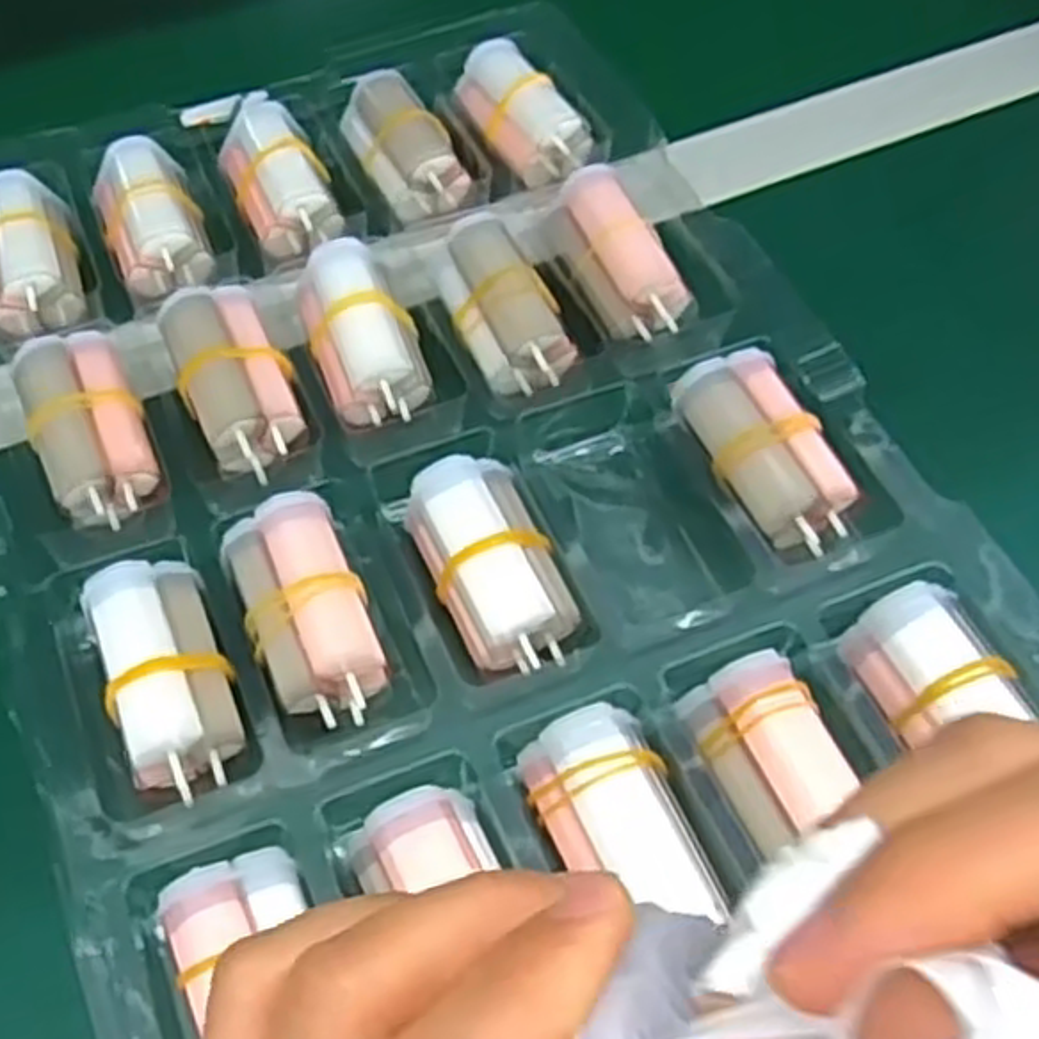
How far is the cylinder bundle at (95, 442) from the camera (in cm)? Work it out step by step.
Edges: (59, 336), (116, 528)
Physical size: about 6.7 cm
Size in the image = sqrt((116 - 59)^2 + (528 - 336)^2) = 200 px
Focal length: about 1130 px
Distance from the camera = focal length * physical size / size in the image = 1130 * 6.7 / 200 = 37.9 cm
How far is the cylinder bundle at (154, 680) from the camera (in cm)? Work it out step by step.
Edges: (104, 567), (191, 803)
Physical size: about 7.3 cm
Size in the image = sqrt((191 - 104)^2 + (803 - 567)^2) = 252 px
Distance from the camera = focal length * physical size / size in the image = 1130 * 7.3 / 252 = 32.7 cm
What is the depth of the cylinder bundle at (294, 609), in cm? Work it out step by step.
Edges: (274, 495), (357, 726)
Physical size: about 7.3 cm
Size in the image = sqrt((357 - 274)^2 + (726 - 495)^2) = 245 px
Distance from the camera = focal length * physical size / size in the image = 1130 * 7.3 / 245 = 33.7 cm
